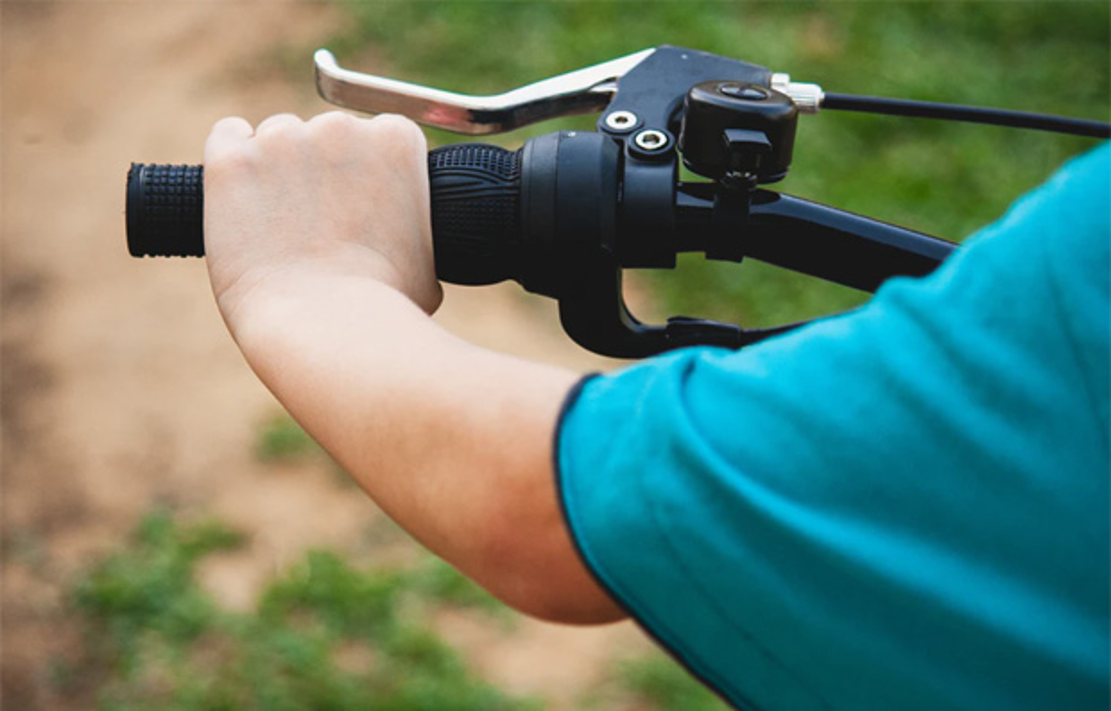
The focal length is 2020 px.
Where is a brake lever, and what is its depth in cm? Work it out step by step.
Location: (472, 106)
Opposite edges: (321, 95), (654, 52)
Apparent span = sqrt((654 - 321)^2 + (95 - 52)^2) = 336 px
Actual span: about 10.7 cm
Depth = focal length * actual span / apparent span = 2020 * 10.7 / 336 = 64.3 cm
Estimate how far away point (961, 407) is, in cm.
48.2
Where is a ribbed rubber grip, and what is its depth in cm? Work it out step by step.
Location: (454, 212)
Opposite edges: (128, 208), (518, 212)
Apparent span = sqrt((518 - 128)^2 + (212 - 208)^2) = 390 px
Actual span: about 11.9 cm
Depth = focal length * actual span / apparent span = 2020 * 11.9 / 390 = 61.6 cm
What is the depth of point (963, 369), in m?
0.48
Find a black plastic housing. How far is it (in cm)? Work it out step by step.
Location: (737, 131)
Opposite edges: (683, 122), (792, 138)
Apparent span = sqrt((792 - 683)^2 + (138 - 122)^2) = 110 px
Actual span: about 3.3 cm
Depth = focal length * actual span / apparent span = 2020 * 3.3 / 110 = 60.6 cm
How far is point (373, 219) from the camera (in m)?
0.59
